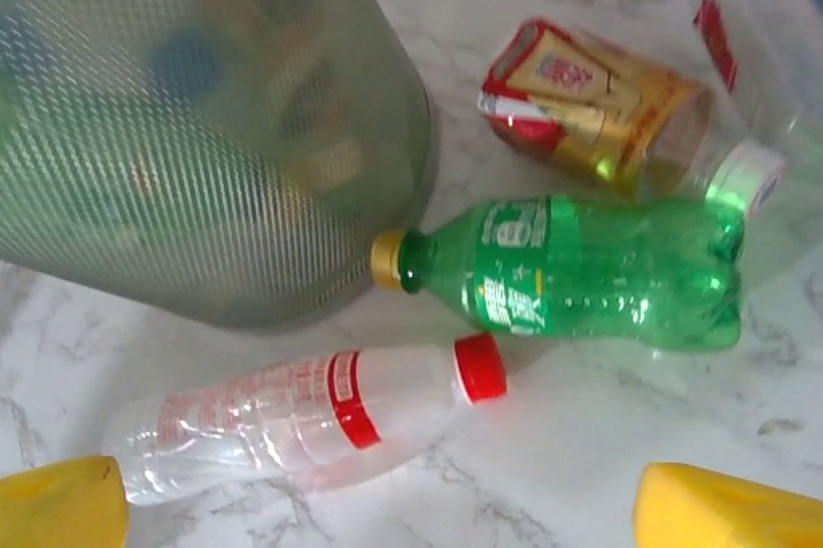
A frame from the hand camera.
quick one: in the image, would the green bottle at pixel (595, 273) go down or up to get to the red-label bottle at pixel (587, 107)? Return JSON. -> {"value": "up"}
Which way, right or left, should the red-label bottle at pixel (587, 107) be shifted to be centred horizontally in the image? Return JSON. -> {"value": "left"}
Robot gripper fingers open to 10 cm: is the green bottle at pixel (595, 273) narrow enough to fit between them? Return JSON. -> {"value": true}
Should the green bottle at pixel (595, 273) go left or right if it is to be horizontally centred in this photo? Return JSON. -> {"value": "left"}
